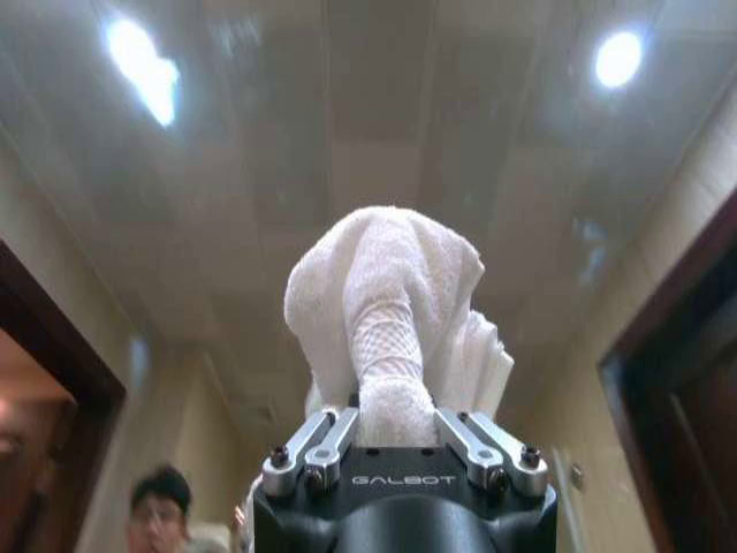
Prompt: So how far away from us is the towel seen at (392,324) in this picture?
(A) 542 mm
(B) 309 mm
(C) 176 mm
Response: (C)

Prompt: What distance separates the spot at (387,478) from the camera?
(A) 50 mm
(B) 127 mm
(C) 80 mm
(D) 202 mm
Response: (B)

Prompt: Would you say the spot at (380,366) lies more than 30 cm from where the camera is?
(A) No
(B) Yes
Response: (A)

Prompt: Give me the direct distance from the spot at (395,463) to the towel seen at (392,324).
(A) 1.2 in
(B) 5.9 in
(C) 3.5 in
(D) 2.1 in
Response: (D)

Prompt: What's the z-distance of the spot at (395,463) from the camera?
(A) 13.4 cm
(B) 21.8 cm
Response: (A)

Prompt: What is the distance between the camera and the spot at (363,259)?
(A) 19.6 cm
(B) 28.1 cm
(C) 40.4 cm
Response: (A)

